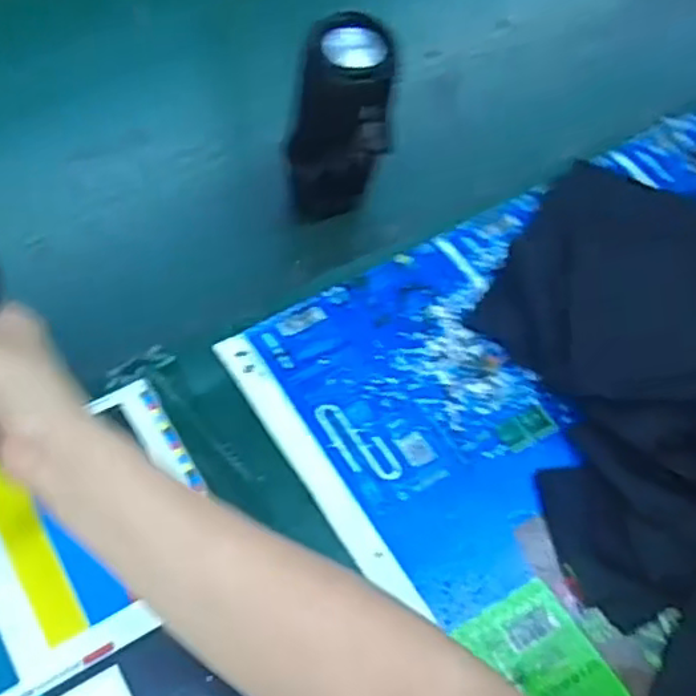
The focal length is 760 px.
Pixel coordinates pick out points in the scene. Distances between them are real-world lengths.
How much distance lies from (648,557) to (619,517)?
27 mm

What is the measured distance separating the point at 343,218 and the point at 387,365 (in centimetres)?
14.6

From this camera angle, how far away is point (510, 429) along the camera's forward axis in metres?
0.52

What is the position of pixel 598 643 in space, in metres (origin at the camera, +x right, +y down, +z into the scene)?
(0.143, 0.173, 0.456)

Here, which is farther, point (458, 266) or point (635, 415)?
point (458, 266)

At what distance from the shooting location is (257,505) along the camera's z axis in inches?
18.40

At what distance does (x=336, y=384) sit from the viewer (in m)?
0.53

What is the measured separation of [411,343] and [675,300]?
0.18 meters

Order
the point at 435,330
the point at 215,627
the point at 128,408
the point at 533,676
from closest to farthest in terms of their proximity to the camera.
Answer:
the point at 215,627 < the point at 533,676 < the point at 128,408 < the point at 435,330

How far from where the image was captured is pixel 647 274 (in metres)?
0.59

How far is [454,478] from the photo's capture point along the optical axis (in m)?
0.50

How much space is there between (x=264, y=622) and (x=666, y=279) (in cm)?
39.4

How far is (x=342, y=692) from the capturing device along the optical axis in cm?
32.6

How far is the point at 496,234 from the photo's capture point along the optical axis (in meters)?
0.61

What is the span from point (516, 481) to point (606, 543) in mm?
63

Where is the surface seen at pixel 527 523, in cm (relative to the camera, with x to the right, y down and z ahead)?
(11.0, 11.2, 49.1)

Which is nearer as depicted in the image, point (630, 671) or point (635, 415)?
point (630, 671)

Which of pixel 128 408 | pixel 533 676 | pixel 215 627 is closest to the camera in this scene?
pixel 215 627

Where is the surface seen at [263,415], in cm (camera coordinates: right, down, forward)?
(-5.8, 4.6, 50.4)

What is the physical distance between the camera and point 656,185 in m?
0.65

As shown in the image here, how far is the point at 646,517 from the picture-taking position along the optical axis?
48.0 centimetres

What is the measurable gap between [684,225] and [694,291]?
63 mm
